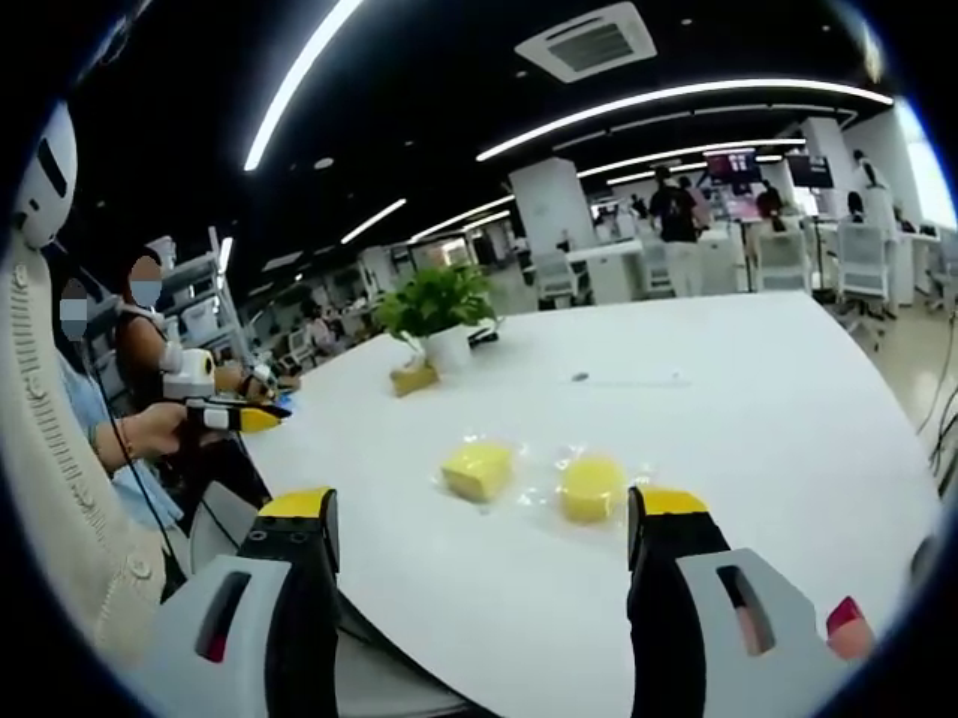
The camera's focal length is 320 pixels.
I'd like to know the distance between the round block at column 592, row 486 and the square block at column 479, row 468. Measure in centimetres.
around 16.1 cm

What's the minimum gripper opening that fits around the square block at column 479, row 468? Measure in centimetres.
around 10.0 cm

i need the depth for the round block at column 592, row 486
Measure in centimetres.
around 32.4 cm

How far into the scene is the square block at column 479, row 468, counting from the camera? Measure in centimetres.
around 42.1 cm

